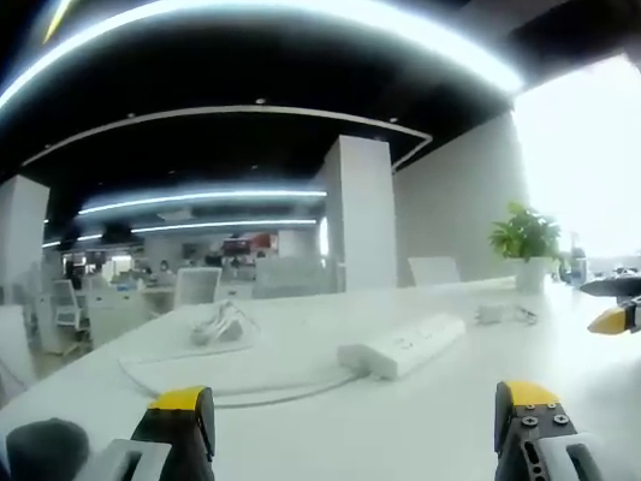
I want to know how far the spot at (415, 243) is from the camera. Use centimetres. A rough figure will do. About 370 centimetres from the camera.
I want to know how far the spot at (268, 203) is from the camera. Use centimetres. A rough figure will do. About 491 centimetres from the camera.
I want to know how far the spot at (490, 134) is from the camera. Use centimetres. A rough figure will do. About 217 centimetres from the camera.
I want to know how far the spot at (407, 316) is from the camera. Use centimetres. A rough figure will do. About 54 centimetres from the camera.
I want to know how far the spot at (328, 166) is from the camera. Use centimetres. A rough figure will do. About 342 centimetres from the camera.
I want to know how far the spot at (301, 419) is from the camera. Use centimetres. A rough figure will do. About 17 centimetres from the camera.
